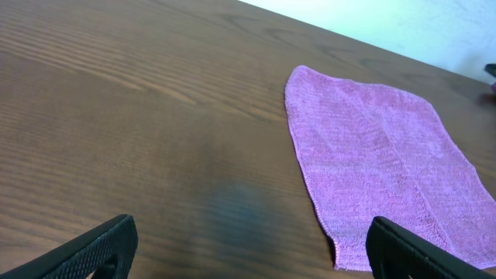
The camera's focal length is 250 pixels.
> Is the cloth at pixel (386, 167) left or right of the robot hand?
right
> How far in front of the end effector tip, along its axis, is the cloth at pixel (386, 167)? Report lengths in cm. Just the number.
20.1
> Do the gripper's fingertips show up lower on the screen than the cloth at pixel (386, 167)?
yes
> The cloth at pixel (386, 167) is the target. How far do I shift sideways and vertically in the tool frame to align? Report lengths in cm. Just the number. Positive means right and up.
(17.4, -10.0)
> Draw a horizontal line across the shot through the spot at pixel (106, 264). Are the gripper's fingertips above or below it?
above
